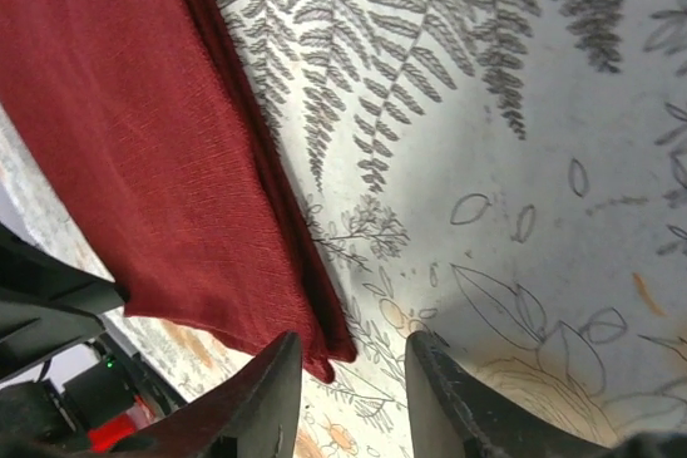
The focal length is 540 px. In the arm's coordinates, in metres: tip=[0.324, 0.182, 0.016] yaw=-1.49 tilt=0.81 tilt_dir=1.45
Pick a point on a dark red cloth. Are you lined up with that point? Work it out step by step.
Dark red cloth: pixel (102, 44)
Going straight down, the gripper lands at: (386, 315)
Offset right in the picture ≈ -0.131 m
Offset up in the picture ≈ 0.048 m
Picture right, in the arm's axes = (cos(yaw), sin(yaw)) = (cos(-1.49), sin(-1.49)) = (0.081, -0.997)
Picture up, in the arm's axes = (-sin(yaw), cos(yaw)) = (0.997, 0.081)
Move = offset right * picture right + offset up * picture up = -0.131 * (0.081, -0.997) + 0.048 * (0.997, 0.081) = (0.037, 0.134) m
New position = tip + move = (0.324, 0.182) + (0.037, 0.134) = (0.361, 0.316) m
Length of the move = sqrt(0.037^2 + 0.134^2) = 0.139 m
Lined up (within 0.02 m)? 0.139 >= 0.02, so no
